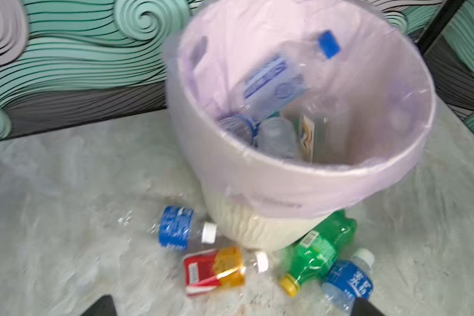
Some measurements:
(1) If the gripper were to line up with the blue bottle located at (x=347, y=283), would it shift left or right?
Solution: right
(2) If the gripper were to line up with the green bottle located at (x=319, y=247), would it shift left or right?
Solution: right
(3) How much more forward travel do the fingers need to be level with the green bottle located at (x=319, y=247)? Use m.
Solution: 0.246 meters
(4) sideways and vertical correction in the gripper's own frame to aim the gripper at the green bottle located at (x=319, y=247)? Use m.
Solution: right: 0.141 meters and down: 0.214 meters
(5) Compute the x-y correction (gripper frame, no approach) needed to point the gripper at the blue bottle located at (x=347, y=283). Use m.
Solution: right: 0.173 meters and down: 0.239 meters
